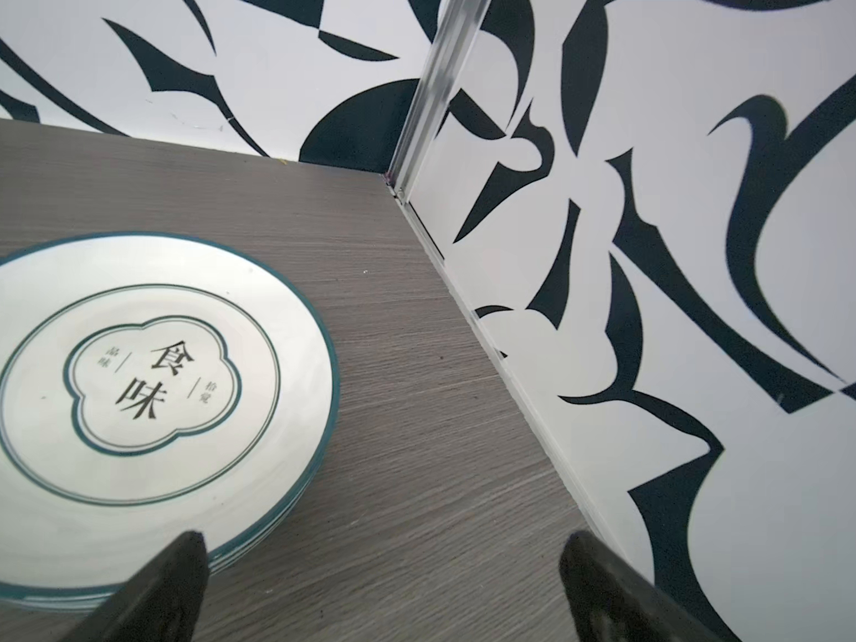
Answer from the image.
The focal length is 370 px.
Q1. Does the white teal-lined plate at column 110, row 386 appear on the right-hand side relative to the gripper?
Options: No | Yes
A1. No

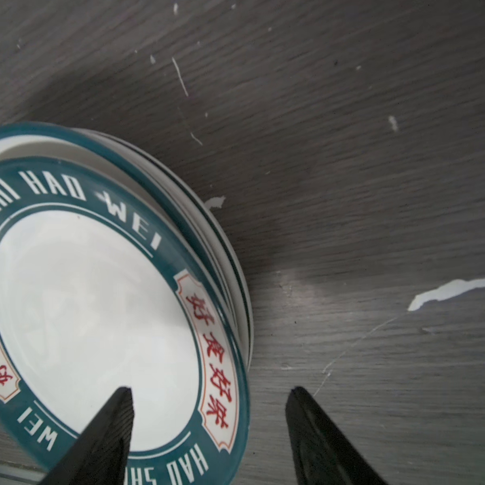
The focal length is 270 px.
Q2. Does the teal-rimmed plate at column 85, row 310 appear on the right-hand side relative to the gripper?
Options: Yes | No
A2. No

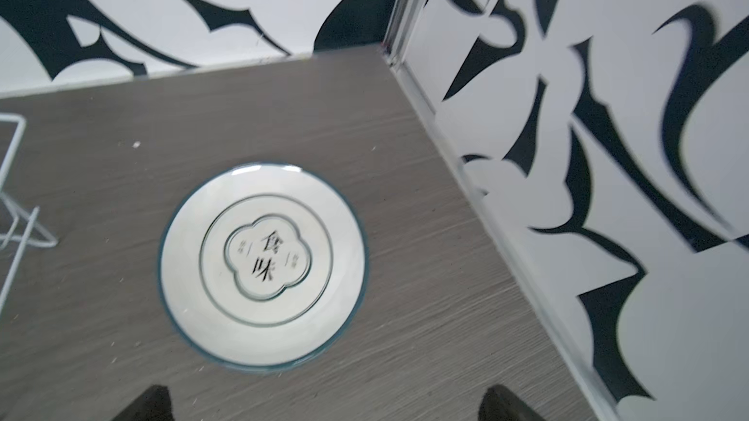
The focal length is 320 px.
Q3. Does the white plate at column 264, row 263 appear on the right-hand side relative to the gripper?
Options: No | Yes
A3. No

